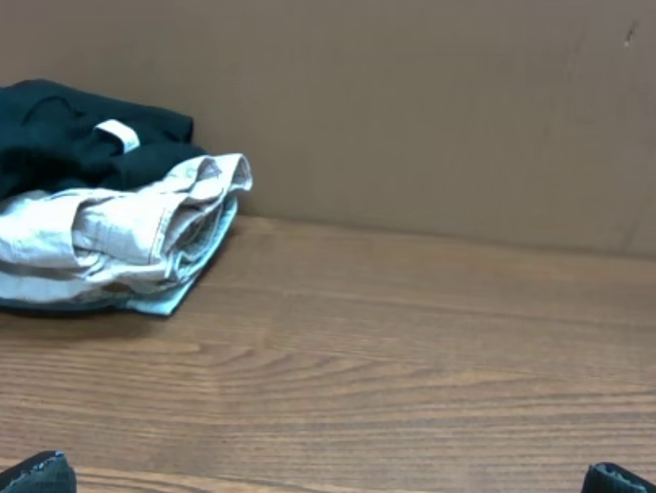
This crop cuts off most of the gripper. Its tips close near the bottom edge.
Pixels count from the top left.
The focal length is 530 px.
fingertips to the black garment located at <5, 141> along approach axis: 11.0in.
the black garment located at <5, 141> lateral offset from the jaws: Left by 8.3in.
EE-frame vertical error the black garment located at <5, 141>: Up by 0.5in.
